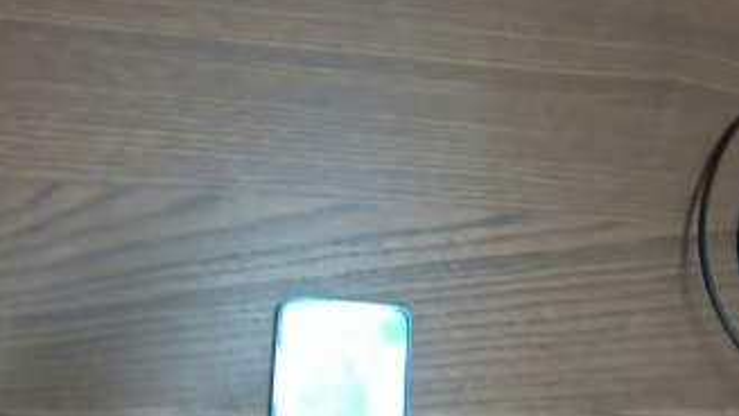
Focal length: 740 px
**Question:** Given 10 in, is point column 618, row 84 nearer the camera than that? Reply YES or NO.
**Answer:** NO.

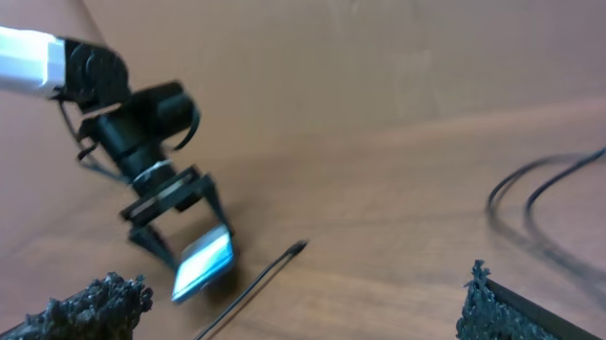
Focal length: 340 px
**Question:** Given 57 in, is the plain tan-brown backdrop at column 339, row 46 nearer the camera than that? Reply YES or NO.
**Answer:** YES.

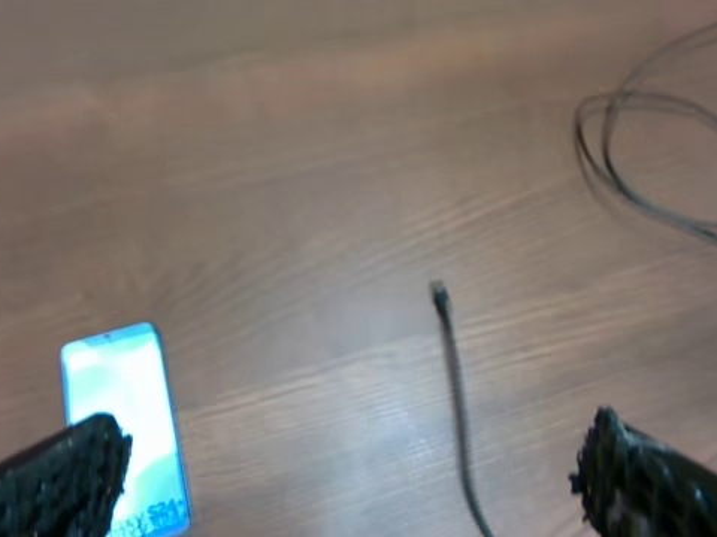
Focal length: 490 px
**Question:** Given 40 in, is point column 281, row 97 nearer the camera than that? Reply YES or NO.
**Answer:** YES.

